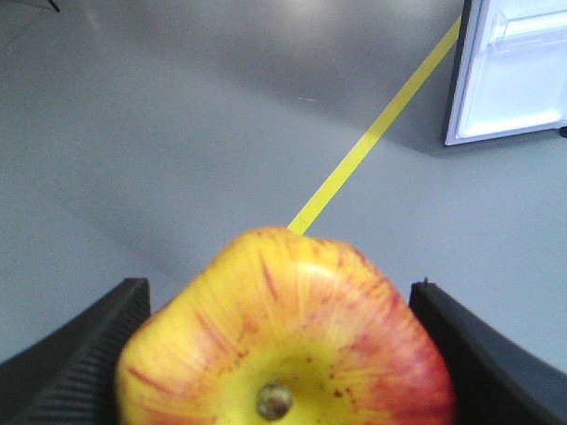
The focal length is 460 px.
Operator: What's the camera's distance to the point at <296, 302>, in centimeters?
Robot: Approx. 9.5 cm
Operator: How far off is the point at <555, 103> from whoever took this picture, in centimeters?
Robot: Approx. 130.1 cm
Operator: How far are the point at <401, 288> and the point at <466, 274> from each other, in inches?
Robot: Approx. 6.6 in
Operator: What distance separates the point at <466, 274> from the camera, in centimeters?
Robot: Approx. 117.6 cm
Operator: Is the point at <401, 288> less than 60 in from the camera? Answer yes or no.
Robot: Yes
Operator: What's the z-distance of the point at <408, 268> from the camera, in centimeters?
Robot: Approx. 121.1 cm
